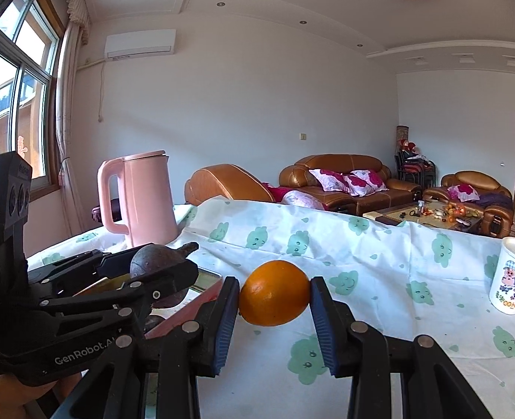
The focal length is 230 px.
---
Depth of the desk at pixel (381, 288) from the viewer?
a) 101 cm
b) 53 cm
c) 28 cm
c)
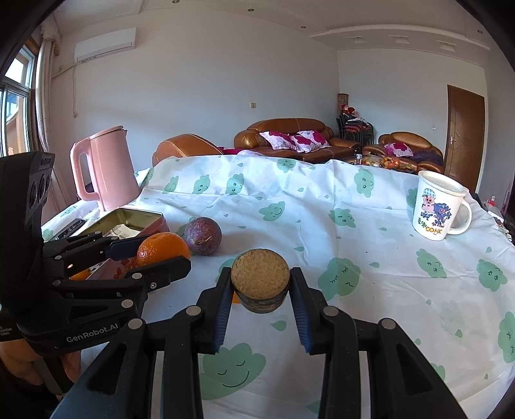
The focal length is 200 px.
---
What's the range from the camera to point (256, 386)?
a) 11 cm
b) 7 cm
a)
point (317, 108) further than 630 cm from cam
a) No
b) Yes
a)
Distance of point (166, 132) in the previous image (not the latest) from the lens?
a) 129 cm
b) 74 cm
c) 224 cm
c)
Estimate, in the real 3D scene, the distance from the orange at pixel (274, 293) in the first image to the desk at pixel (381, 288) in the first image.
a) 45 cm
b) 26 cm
b)
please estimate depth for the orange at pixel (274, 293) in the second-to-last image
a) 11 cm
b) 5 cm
a)
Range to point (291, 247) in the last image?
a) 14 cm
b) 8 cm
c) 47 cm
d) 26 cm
d)
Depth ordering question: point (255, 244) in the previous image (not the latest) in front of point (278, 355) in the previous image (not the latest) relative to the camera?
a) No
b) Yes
a)
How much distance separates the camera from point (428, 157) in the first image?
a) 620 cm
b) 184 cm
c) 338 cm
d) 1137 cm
c)
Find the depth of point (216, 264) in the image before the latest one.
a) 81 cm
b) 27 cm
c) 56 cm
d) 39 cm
d)
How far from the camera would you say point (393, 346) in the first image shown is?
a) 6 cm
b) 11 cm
a)
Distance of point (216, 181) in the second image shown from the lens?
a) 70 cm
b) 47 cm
b)
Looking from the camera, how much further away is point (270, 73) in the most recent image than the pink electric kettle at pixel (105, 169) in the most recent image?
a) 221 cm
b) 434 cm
a)
